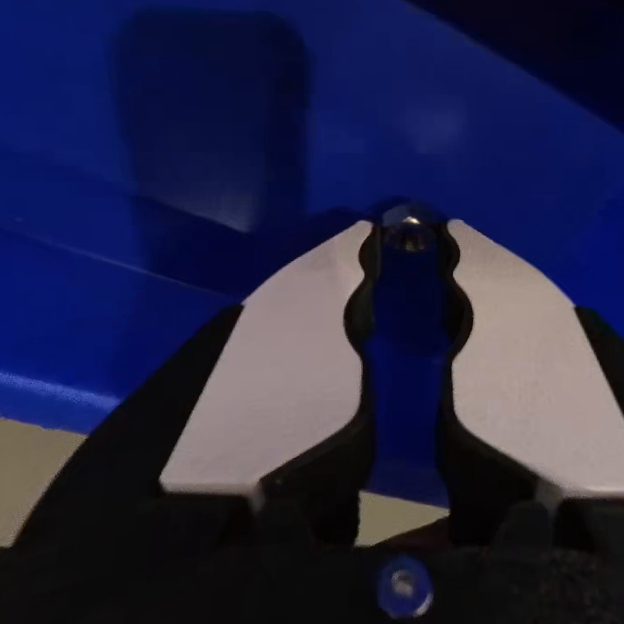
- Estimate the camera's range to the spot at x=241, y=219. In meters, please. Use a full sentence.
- The spot at x=241, y=219 lies at roughly 0.151 m from the camera.
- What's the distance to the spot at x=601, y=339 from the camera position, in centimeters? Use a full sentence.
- From the viewpoint of this photo, the spot at x=601, y=339 is 7.8 cm away.
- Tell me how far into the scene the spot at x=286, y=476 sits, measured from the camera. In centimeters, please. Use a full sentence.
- Looking through the camera, the spot at x=286, y=476 is about 6.9 cm away.
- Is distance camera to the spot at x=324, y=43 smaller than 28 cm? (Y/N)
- Y
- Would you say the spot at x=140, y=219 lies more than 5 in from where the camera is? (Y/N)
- Y
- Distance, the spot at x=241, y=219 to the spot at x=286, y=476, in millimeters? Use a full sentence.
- The 3D distance between the spot at x=241, y=219 and the spot at x=286, y=476 comes to 98 mm.
